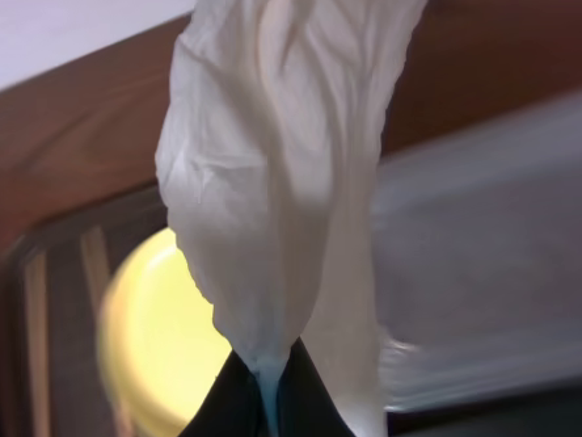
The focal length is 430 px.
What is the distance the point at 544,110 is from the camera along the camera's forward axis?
0.33 m

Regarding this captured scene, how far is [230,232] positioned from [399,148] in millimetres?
285

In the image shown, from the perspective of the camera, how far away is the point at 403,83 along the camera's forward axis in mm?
361

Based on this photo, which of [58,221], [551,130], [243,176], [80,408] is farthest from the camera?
[58,221]

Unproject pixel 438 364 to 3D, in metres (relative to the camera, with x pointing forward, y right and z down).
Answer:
(0.314, 0.106, 0.105)

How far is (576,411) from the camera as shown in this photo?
29.5 centimetres

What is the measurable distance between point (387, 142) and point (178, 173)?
28.4cm

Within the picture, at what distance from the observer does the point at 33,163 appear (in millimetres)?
424

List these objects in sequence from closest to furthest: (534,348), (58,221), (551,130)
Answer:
1. (534,348)
2. (551,130)
3. (58,221)

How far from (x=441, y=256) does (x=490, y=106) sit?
0.410 feet

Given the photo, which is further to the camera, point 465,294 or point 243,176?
point 465,294

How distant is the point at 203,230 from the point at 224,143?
0.78 inches

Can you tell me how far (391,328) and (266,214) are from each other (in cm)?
25.7

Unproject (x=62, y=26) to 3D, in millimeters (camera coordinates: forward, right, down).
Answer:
(388, -218, -182)

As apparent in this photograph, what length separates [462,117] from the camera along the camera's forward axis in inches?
13.59

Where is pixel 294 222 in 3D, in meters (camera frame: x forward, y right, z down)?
(0.100, 0.001, 0.001)

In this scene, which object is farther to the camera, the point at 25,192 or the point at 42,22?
the point at 25,192

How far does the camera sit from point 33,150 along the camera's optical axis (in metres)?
0.43

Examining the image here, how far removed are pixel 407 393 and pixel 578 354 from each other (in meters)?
0.12

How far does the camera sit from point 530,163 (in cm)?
32.6

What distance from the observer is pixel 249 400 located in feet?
0.24

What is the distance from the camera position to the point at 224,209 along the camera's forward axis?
9.1 cm
